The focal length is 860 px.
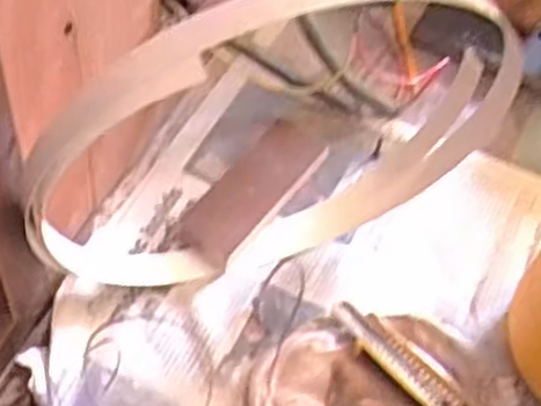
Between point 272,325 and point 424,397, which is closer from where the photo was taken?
point 424,397

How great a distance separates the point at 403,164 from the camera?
673 mm

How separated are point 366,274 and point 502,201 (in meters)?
0.142

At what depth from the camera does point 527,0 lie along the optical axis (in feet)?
2.679

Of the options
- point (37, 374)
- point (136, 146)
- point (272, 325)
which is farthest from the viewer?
point (136, 146)

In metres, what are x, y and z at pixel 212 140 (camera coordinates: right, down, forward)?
(-0.049, -0.053, 0.726)

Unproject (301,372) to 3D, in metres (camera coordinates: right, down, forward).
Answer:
(0.021, 0.117, 0.589)

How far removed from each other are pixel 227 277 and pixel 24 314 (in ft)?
0.506

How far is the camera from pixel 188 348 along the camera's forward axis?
2.005 feet

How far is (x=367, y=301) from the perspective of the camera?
652mm

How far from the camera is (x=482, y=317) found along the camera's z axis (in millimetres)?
651

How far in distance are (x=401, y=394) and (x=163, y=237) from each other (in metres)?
0.216

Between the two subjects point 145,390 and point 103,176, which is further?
point 103,176

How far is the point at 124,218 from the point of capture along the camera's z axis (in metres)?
0.674

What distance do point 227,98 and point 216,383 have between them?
0.864ft

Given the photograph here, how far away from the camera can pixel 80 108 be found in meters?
0.438

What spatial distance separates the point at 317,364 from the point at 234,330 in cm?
6.9

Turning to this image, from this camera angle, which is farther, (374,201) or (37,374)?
(374,201)

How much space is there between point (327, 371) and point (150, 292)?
14.5 cm

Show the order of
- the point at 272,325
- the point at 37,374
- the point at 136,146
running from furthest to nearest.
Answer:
the point at 136,146
the point at 272,325
the point at 37,374

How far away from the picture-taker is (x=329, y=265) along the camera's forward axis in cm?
66.8

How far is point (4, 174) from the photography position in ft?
1.563

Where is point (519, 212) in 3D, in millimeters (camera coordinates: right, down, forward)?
(203, 8, 716)
